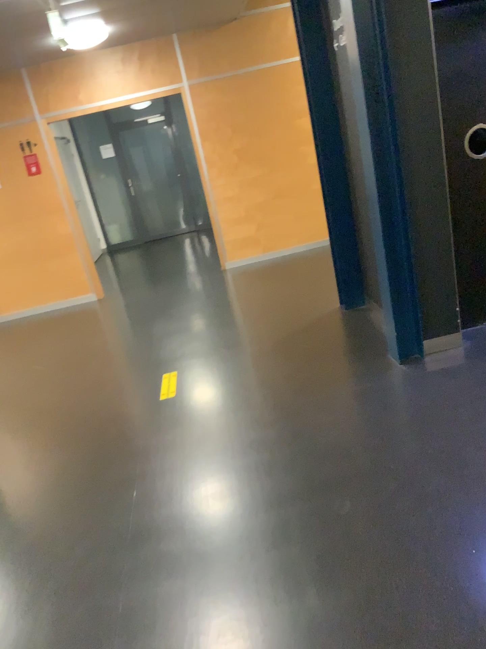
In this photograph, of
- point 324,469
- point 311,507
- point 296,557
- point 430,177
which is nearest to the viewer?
point 296,557

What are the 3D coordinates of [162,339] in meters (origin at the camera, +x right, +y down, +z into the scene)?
(-0.65, 0.18, 4.41)

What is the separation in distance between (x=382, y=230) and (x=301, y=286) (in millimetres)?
2027

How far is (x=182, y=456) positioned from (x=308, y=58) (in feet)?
9.03

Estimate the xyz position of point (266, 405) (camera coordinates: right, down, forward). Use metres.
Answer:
(0.13, 0.49, 3.02)

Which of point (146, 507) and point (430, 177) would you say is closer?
point (146, 507)

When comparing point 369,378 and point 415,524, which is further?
point 369,378

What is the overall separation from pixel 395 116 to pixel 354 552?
2.09 metres

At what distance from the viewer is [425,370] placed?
300 cm

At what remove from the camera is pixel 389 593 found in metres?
1.69

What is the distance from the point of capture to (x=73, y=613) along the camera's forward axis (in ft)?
6.22

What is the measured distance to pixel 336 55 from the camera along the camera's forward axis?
11.5ft

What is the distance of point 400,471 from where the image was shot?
2.22m

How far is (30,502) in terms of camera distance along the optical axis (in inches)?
103

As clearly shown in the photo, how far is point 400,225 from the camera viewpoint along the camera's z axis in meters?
2.94

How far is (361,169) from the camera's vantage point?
10.1 ft

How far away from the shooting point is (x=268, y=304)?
15.2 ft

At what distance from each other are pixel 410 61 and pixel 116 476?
253 centimetres

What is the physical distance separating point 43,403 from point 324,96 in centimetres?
287

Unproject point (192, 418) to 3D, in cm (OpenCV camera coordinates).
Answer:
(-28, 57, 306)

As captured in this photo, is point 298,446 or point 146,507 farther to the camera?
point 298,446

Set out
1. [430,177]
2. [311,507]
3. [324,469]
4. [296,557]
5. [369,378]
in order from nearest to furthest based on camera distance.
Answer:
[296,557], [311,507], [324,469], [430,177], [369,378]

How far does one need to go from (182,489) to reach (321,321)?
6.45 feet
